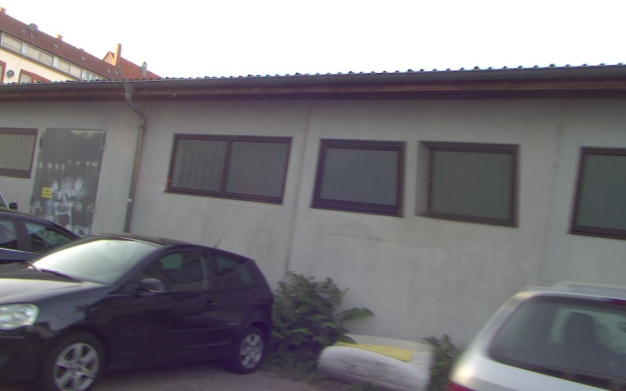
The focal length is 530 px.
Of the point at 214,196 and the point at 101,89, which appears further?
the point at 101,89

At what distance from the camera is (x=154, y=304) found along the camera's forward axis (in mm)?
5159

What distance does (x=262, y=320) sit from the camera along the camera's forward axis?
662cm

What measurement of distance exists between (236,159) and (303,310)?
2830 millimetres

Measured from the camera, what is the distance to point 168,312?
17.2ft

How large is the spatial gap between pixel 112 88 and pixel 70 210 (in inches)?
103

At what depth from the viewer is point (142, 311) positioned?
4.97 meters

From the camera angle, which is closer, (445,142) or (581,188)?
(581,188)

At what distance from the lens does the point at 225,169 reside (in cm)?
904

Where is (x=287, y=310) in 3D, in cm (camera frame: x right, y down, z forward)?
(-36, 156, 746)

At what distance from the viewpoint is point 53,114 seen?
37.5ft

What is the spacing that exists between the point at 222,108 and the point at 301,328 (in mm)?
3947

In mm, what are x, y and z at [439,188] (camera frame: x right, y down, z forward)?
(1717, -92, 7267)

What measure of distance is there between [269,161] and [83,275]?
159 inches

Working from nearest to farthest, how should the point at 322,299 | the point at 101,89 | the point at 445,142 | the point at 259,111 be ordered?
the point at 445,142 → the point at 322,299 → the point at 259,111 → the point at 101,89

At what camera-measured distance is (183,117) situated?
963cm

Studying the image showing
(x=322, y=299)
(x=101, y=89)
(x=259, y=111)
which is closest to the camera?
(x=322, y=299)

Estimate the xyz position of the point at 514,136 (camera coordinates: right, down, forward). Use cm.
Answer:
(255, -72, 686)

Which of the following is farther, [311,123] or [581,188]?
[311,123]

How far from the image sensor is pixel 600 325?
2.21 m

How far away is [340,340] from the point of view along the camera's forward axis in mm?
7225

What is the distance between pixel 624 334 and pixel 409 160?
5502 millimetres

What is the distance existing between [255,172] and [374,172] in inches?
82.7
